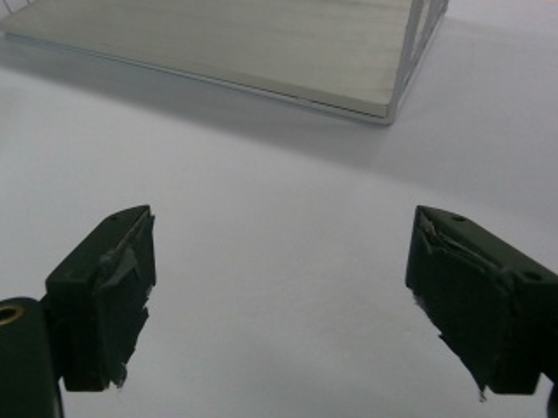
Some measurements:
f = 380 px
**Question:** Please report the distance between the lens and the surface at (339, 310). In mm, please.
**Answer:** Roughly 175 mm.

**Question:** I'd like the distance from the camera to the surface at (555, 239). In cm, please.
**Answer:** Roughly 19.5 cm.

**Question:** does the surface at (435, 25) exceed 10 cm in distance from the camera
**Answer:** Yes.

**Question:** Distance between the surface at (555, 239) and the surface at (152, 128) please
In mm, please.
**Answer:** Roughly 243 mm.

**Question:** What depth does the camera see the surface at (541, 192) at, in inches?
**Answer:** Roughly 8.4 in.

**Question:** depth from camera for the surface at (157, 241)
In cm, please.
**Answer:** Roughly 20.2 cm.

